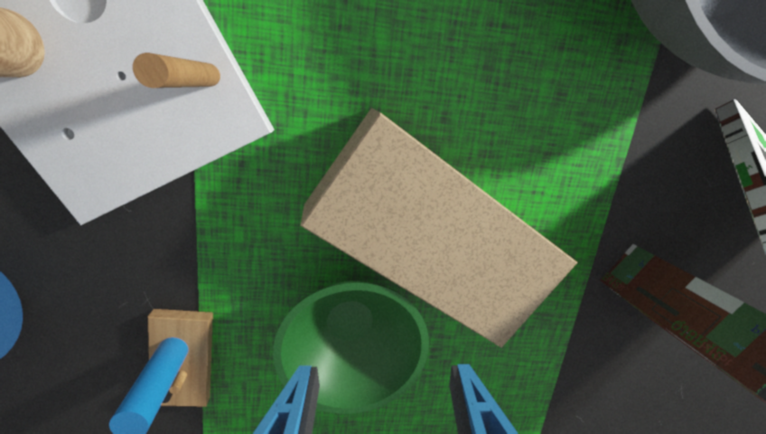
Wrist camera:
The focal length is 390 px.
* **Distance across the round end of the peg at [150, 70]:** 1.1 cm
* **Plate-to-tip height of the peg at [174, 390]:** 1.4 cm
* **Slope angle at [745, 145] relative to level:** 90 degrees
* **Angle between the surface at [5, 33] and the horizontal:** 90 degrees
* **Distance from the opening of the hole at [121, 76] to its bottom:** 0.6 cm
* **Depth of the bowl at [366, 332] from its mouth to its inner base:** 3.2 cm
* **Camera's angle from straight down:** 20 degrees
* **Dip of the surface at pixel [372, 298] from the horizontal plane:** 45 degrees
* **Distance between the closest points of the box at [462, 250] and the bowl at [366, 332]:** 0.5 cm
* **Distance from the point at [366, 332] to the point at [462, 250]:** 9.7 cm
